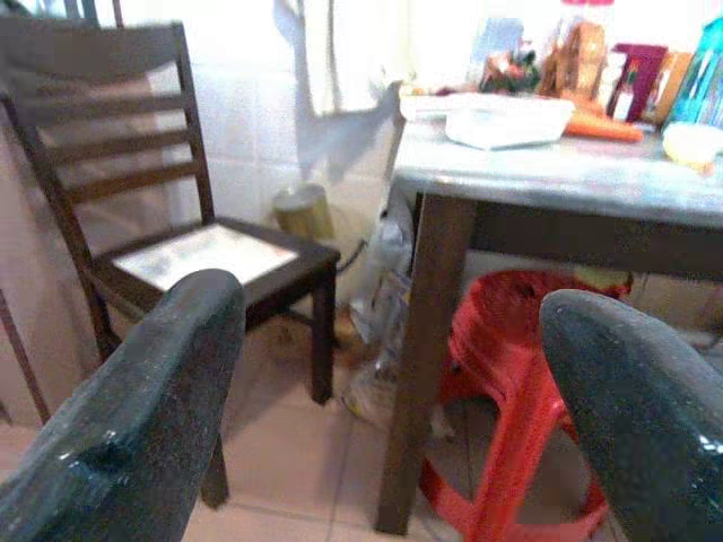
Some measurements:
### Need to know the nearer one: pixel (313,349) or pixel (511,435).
pixel (511,435)

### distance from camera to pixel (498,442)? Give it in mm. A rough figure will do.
695 mm

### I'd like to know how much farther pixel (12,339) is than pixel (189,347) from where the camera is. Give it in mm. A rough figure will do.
831 mm

